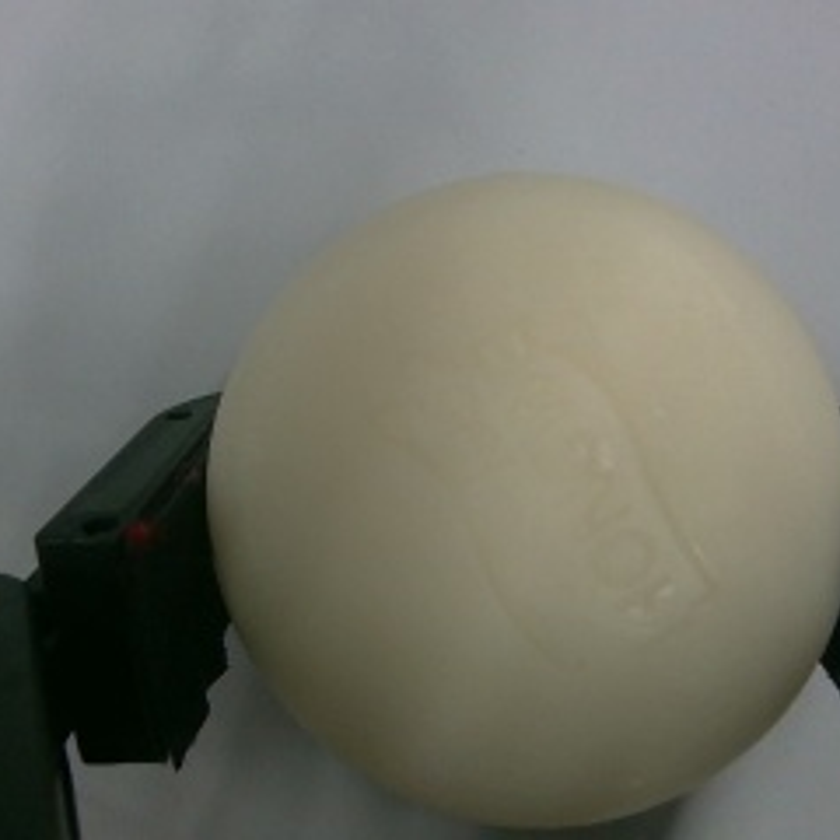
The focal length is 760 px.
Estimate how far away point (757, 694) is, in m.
0.063
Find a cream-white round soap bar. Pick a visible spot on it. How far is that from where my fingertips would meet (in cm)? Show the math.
Where the fingertips would meet: at (502, 470), depth ≈ 11.4 cm
Cream-white round soap bar: at (533, 481), depth ≈ 6.3 cm
Forward = object depth - fingertip depth = 6.3 - 11.4 = -5.1 cm
Right of the fingertips ≈ -0.2 cm
Down from the fingertips ≈ -0.2 cm
Straight-line distance = √(forward² + right² + down²) = √((-5.1)² + (-0.2)² + (-0.2)²) = 5.1 cm
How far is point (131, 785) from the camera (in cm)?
10.7
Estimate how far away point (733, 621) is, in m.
0.063
